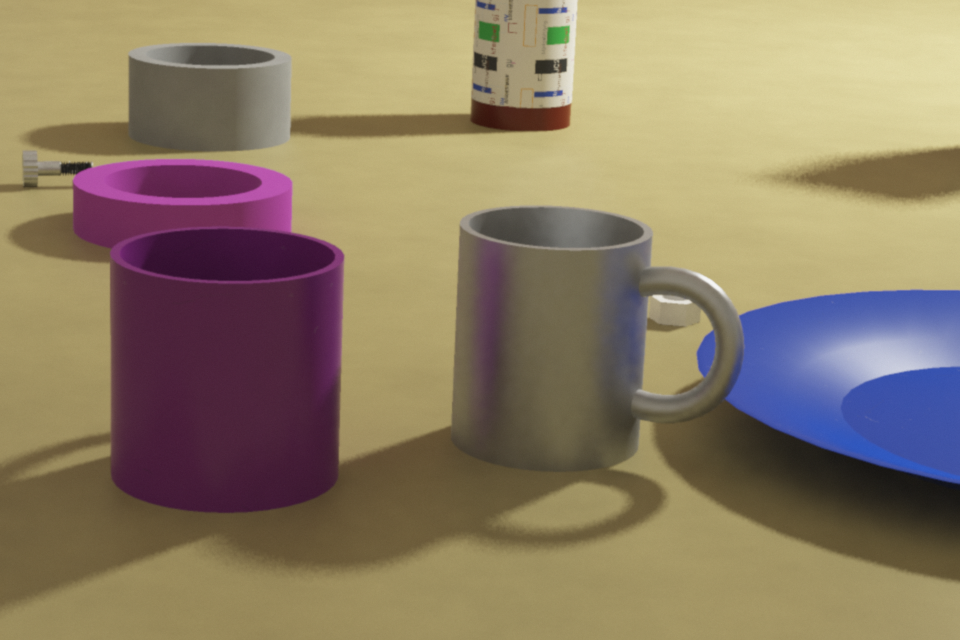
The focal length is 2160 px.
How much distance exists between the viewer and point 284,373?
2.232ft

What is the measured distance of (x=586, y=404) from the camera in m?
0.73

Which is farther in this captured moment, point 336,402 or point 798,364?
point 798,364

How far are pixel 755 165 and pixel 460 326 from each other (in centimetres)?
55.5

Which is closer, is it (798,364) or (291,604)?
(291,604)

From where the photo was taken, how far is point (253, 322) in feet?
2.20

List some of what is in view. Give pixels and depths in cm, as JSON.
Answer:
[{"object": "bolt", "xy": [47, 168], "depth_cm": 112.4}, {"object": "mug", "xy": [225, 368], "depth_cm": 67.3}]

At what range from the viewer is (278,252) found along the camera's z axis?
0.73 meters

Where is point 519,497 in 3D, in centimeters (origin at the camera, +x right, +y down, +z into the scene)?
(1.3, 5.9, 71.1)

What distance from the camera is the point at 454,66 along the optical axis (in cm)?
157.4

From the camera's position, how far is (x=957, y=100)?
1526mm

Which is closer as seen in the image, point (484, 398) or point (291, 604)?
point (291, 604)

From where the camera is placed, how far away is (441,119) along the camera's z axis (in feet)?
4.48

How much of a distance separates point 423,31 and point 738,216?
657mm

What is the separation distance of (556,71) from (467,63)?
0.26 meters

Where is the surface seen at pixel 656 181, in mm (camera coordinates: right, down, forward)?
(99, -78, 1211)

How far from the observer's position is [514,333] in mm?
726

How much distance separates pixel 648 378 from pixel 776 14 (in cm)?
115.1
